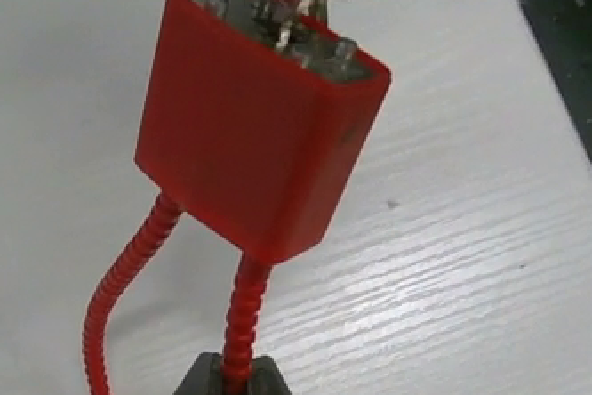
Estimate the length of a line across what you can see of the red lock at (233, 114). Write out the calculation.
True size ≈ 3.3 cm
Opposite edges: (151, 79), (352, 166)
Size in pixels = √((352 − 151)² + (166 − 79)²) = 219 px
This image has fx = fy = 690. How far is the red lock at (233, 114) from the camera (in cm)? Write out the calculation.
Depth = focal length × true size / size in pixels = 690 × 3.3 / 219 = 10.4 cm
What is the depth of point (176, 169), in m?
0.108
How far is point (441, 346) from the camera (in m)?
0.211
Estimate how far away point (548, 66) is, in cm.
24.7
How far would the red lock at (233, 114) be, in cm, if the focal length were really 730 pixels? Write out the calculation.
Depth = focal length × true size / size in pixels = 730 × 3.3 / 219 = 11.0 cm
